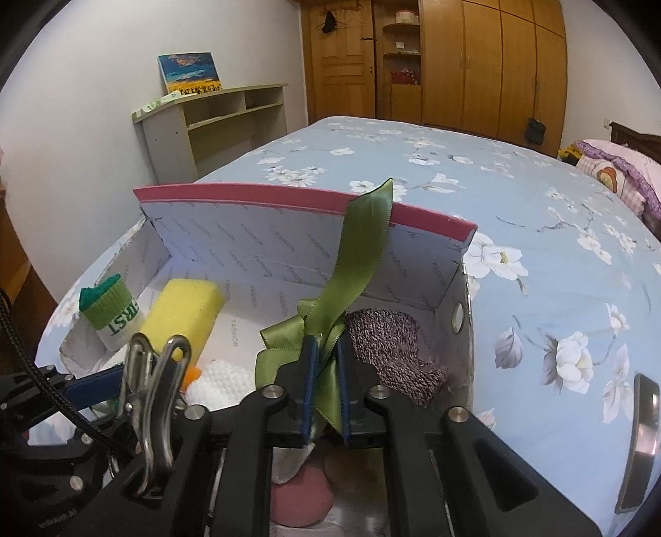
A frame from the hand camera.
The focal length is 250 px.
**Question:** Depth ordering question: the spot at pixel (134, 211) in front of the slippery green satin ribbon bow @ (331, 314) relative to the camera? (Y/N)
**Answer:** N.

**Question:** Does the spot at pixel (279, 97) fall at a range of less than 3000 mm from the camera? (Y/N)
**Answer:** Y.

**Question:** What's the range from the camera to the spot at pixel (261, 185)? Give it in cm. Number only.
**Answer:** 14.3

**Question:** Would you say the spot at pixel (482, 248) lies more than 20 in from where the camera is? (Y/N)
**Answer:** N.

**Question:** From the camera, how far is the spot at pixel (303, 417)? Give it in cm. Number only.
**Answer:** 6.7

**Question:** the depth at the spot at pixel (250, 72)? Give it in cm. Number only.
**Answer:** 163.8

